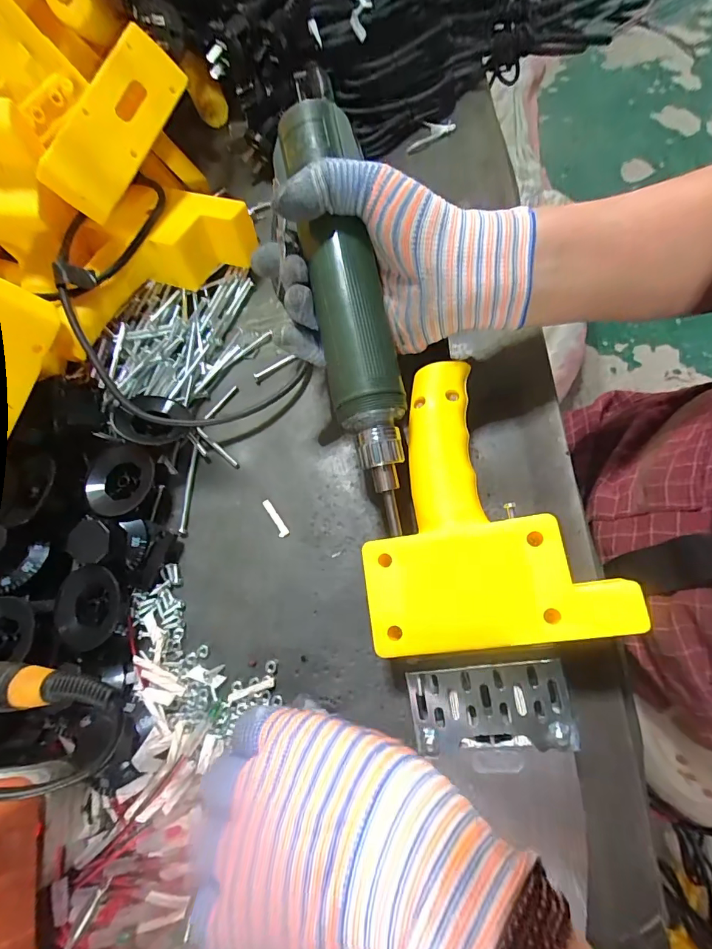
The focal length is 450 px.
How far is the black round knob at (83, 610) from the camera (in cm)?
27.4
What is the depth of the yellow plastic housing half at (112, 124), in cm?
29.9
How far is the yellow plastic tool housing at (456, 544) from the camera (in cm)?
24.8
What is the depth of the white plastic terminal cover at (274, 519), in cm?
29.7
